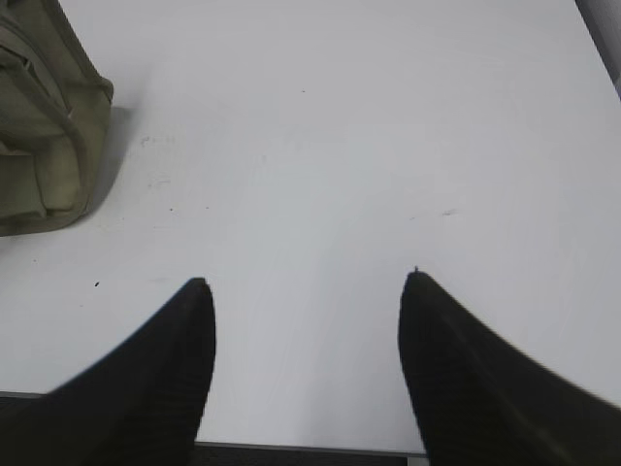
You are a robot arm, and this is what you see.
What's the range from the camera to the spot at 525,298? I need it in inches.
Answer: It's about 13 inches away.
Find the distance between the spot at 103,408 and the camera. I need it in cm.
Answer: Close to 7 centimetres.
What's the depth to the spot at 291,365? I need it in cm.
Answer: It's about 32 centimetres away.
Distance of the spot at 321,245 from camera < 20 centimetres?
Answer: nope
